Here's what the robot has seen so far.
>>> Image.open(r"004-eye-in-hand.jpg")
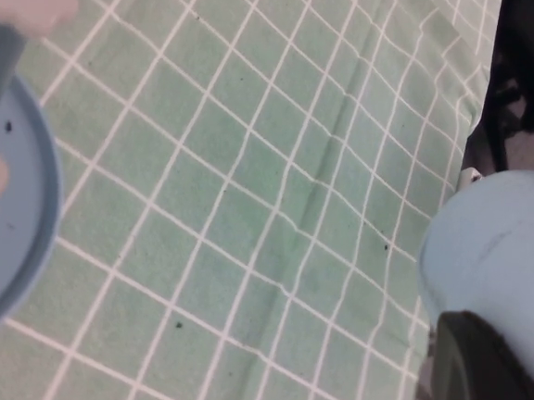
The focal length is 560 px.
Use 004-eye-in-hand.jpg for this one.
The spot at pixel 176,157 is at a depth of 358 millimeters.
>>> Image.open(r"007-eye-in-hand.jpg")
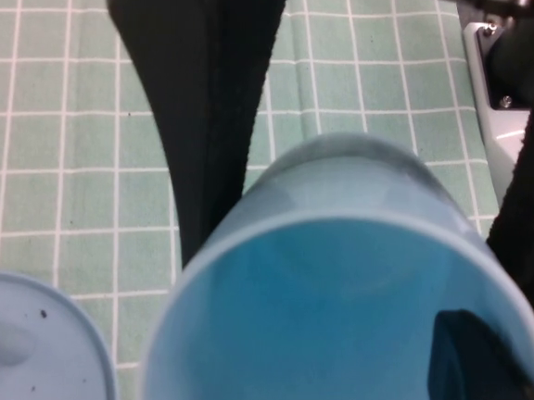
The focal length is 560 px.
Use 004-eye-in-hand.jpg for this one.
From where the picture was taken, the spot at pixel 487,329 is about 104 millimeters away.
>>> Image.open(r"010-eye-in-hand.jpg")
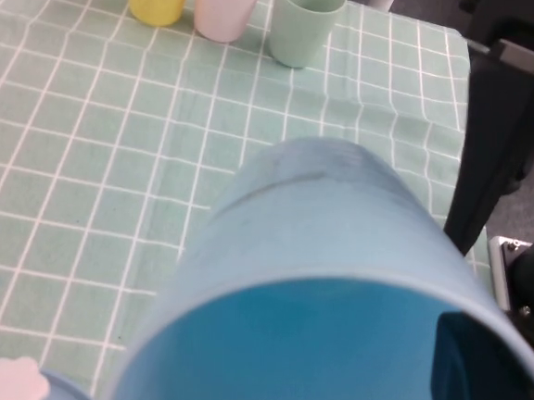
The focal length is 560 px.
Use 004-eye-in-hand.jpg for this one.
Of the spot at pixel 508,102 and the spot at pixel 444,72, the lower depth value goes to the spot at pixel 444,72.
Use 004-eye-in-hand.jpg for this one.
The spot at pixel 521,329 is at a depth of 102 millimeters.
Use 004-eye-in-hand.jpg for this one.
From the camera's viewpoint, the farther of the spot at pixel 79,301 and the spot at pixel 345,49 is the spot at pixel 345,49.
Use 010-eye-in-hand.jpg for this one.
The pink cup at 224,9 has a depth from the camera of 611 millimeters.
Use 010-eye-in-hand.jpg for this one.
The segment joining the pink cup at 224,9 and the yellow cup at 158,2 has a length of 70 millimeters.
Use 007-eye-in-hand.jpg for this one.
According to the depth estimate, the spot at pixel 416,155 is 458 millimeters from the camera.
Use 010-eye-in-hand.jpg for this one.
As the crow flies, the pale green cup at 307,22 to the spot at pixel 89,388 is 416 millimeters.
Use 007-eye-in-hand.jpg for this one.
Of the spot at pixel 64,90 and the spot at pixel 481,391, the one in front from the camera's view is the spot at pixel 481,391.
